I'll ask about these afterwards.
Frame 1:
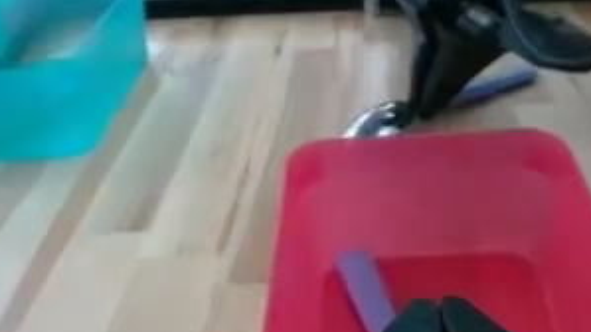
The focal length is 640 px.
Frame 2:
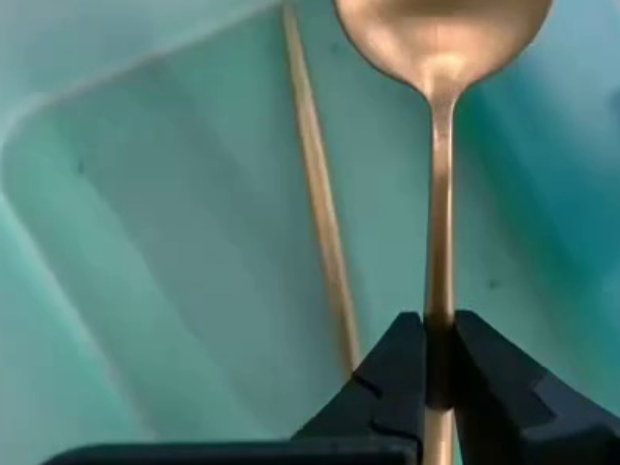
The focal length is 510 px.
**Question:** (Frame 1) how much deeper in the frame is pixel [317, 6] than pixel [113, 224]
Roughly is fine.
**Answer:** My estimate is 258 millimetres.

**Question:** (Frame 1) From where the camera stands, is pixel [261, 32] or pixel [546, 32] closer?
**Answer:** Pixel [546, 32] is closer.

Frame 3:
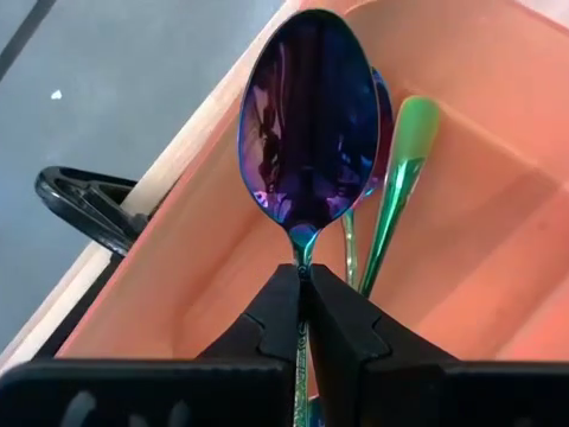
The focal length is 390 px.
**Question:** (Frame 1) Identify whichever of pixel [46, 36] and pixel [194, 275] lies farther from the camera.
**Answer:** Pixel [46, 36] is farther.

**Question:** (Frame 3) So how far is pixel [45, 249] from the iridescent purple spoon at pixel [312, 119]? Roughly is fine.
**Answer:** Roughly 1098 millimetres in a straight line.

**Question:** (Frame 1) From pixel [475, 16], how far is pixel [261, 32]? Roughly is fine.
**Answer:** Just about 265 millimetres.

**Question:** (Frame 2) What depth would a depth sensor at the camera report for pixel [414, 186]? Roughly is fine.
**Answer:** The camera is 141 millimetres from pixel [414, 186].

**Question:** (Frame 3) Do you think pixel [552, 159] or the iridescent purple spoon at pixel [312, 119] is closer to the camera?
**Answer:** Looks like the iridescent purple spoon at pixel [312, 119].

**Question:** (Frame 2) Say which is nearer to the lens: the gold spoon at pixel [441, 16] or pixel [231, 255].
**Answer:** the gold spoon at pixel [441, 16]

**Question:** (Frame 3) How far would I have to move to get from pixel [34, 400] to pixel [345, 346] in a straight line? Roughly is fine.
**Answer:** 47 millimetres

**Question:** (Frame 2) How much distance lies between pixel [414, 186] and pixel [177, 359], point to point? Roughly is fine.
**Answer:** Close to 78 millimetres.

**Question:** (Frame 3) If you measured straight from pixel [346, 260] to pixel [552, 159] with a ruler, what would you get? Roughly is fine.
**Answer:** ~87 millimetres

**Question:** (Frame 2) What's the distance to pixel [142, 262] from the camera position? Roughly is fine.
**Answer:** 136 millimetres, roughly.

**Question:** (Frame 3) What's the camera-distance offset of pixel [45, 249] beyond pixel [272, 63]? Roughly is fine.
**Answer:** About 887 millimetres further away.

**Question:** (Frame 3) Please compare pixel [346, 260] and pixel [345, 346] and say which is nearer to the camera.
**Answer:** Pixel [345, 346] is closer to the camera.

